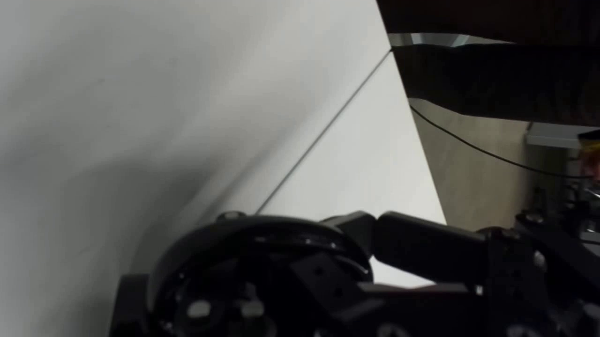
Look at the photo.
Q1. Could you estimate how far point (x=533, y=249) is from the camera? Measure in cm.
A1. Roughly 11.4 cm.

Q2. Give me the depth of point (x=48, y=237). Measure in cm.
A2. Roughly 13.8 cm.

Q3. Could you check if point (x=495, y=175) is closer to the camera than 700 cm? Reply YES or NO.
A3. YES.

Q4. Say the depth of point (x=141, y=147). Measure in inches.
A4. Roughly 6.1 in.

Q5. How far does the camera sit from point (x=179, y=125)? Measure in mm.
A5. Roughly 166 mm.

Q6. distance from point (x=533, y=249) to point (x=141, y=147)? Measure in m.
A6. Roughly 0.159 m.

